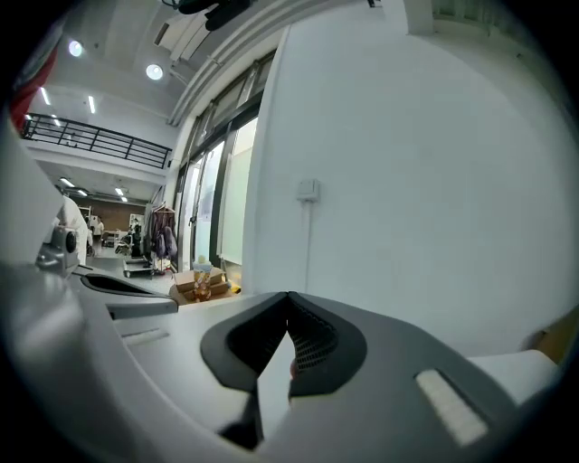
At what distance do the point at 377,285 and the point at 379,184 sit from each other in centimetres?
33.4

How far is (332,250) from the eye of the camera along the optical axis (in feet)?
1.569

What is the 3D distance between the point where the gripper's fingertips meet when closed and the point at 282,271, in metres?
0.500

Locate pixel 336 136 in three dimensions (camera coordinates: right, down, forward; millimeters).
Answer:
(201, -377, 499)

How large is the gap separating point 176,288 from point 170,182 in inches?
156.99

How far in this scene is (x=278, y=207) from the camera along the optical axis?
633mm

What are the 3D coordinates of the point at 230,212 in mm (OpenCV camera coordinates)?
(-673, -142, 1478)

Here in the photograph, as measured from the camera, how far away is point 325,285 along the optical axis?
474 mm

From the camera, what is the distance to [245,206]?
73.0 cm

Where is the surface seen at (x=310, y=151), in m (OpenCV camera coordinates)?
(0.096, -0.332, 0.565)

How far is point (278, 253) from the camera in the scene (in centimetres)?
60.6

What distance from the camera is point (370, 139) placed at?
423 mm

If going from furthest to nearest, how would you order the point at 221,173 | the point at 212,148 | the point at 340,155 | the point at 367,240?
the point at 212,148 → the point at 221,173 → the point at 340,155 → the point at 367,240

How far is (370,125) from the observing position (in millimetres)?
421

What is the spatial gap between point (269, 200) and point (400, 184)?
0.554 metres

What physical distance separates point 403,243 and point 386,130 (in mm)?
417

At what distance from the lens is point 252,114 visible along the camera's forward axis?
1.423 metres

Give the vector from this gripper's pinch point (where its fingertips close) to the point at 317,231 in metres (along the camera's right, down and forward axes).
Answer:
(0.114, -0.028, 0.413)

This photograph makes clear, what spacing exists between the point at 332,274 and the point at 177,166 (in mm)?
4660

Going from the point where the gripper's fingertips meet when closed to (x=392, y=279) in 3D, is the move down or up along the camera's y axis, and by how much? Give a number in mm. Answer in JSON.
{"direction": "down", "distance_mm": 118}

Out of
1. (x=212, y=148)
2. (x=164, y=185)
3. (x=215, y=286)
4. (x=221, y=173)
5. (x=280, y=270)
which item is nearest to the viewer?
(x=280, y=270)

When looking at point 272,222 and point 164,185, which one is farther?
point 164,185

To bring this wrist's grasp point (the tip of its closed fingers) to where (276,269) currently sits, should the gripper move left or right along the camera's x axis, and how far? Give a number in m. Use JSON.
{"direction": "left", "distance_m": 0.052}

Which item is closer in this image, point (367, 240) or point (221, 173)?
point (367, 240)

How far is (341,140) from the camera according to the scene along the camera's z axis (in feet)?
1.601

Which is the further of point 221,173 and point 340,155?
point 221,173

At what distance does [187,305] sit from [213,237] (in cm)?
121.5
